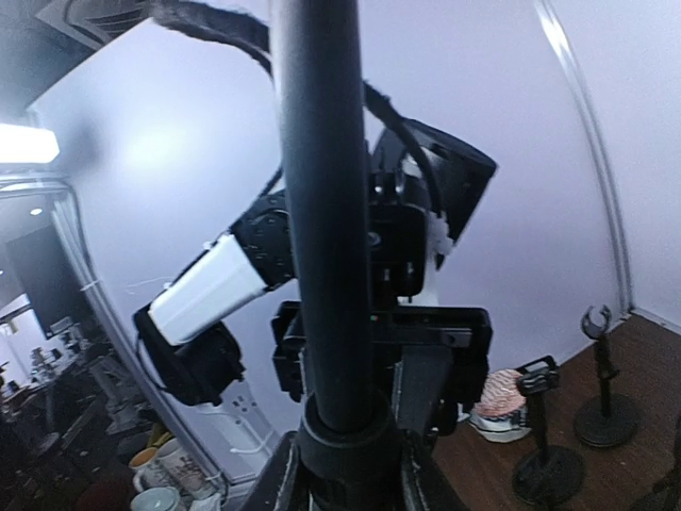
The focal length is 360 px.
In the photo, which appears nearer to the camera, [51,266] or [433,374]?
[433,374]

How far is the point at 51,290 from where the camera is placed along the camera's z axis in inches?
23.20

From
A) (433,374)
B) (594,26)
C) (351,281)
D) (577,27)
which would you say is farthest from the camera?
(577,27)

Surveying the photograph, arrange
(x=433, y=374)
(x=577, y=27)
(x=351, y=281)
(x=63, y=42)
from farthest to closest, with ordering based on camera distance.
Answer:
(x=63, y=42) → (x=577, y=27) → (x=433, y=374) → (x=351, y=281)

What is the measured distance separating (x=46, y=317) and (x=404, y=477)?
2.735 feet

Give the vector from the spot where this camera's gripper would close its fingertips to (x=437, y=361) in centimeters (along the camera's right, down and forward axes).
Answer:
(3.4, -1.2, 4.1)

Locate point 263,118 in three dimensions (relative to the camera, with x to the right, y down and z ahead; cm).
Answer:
(-13.4, -21.8, 54.9)

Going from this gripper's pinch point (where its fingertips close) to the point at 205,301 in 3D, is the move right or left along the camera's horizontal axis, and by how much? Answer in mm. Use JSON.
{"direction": "left", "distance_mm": 124}

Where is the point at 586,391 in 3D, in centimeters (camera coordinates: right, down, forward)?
(43.7, 25.1, 52.1)

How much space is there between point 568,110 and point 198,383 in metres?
0.779

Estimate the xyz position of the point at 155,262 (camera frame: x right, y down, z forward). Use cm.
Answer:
(-33.3, 1.7, 57.4)

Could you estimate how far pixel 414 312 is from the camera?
0.159 metres

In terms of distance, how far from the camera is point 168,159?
544 mm

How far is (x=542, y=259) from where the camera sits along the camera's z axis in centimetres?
63.6

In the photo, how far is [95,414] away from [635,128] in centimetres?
422.3

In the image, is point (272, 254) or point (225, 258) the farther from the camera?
point (225, 258)

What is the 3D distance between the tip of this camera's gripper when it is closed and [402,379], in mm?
42

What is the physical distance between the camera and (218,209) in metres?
0.569

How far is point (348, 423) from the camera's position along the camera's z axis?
6.3 centimetres

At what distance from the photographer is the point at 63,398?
2572mm

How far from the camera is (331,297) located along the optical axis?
5.4cm

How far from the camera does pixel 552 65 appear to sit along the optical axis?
1.868 ft

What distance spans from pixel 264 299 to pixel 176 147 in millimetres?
304

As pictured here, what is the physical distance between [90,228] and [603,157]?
1.006 meters

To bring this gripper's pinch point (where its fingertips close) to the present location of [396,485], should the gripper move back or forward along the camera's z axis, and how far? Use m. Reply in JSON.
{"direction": "back", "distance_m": 0.024}

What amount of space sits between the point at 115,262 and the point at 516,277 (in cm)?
74.9

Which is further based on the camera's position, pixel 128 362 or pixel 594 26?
pixel 128 362
